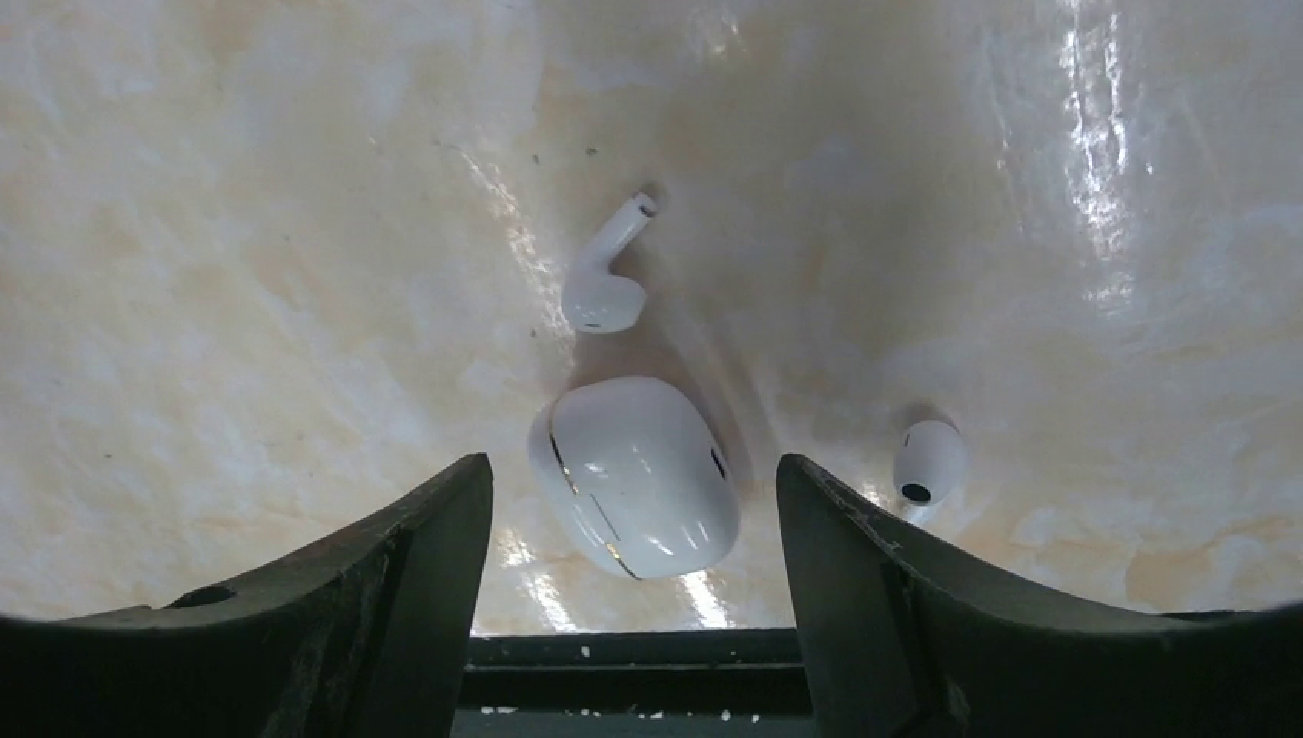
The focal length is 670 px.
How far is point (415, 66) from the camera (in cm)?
13.9
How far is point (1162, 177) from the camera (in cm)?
11.2
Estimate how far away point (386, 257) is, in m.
0.17
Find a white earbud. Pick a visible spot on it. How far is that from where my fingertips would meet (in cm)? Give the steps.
Where the fingertips would meet: at (634, 465), depth ≈ 14.9 cm
White earbud: at (604, 299), depth ≈ 15.0 cm
Ahead = object depth - fingertip depth = 15.0 - 14.9 = 0.1 cm
Right of the fingertips ≈ -0.7 cm
Down from the fingertips ≈ -3.7 cm
Distance = √(ahead² + right² + down²) = √(0.1² + (-0.7)² + (-3.7)²) = 3.8 cm
